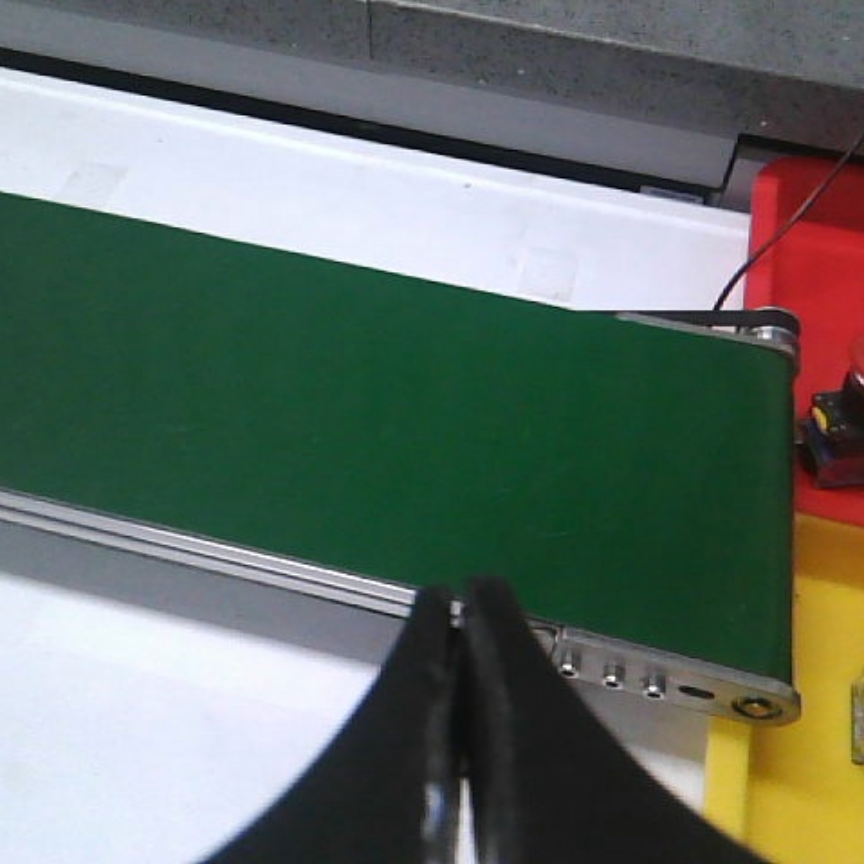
Question: How far ahead of the fingertips is the yellow tray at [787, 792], measured along the gripper's pointing direction? Roughly is fine.
Answer: 0.16 m.

Question: Looking at this frame, should the TCP go left to align with the green conveyor belt?
Answer: Yes.

Question: Estimate the camera's range to the green conveyor belt. Roughly is fine.
Answer: 0.34 m.

Question: Up or down, in the image from the gripper's camera, to point the fingers at the yellow tray?
Answer: Down.

